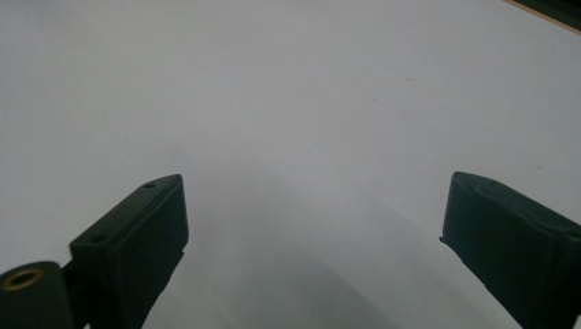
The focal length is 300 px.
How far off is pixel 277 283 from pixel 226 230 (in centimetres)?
3.1

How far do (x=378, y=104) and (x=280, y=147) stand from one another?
0.08m

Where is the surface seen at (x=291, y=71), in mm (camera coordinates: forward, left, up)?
(203, -1, 63)

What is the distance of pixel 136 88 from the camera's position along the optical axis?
17.2cm

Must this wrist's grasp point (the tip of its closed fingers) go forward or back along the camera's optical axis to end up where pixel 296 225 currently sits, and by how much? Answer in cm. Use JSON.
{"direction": "forward", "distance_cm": 2.4}

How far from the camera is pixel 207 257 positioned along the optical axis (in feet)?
0.40

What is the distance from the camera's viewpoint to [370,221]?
0.14 meters

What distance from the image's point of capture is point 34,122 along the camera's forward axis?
0.483ft

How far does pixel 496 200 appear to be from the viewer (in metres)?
0.07

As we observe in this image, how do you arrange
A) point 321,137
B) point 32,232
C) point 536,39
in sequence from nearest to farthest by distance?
point 32,232 → point 321,137 → point 536,39

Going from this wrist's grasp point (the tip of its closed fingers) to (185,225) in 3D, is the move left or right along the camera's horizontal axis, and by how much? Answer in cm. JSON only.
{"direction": "left", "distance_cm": 4.1}

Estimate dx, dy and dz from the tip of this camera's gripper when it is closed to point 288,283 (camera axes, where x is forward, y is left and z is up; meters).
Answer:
(0.008, 0.009, -0.042)

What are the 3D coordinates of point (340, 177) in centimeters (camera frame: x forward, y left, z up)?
(15.7, -2.7, -0.7)

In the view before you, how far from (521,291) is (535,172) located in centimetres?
15.8

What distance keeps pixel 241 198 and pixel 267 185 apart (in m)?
0.01

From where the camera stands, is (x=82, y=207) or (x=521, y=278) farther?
(x=82, y=207)

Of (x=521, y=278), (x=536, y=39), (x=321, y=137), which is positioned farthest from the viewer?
(x=536, y=39)

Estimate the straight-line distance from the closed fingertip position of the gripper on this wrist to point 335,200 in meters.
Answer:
0.04

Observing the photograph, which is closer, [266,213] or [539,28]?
[266,213]

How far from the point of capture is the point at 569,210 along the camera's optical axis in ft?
0.56

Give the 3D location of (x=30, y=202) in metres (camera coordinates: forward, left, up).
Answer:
(0.123, 0.108, -0.016)

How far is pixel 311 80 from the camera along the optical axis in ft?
0.66

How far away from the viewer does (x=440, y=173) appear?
17.0 centimetres

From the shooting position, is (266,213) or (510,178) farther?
(510,178)

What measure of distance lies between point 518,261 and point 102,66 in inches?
8.43

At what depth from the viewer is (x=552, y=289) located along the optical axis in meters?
0.06

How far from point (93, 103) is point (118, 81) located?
2.1 cm
